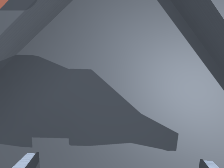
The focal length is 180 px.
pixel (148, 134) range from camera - 13.9 cm
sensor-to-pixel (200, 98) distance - 13.2 cm
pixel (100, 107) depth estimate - 13.4 cm
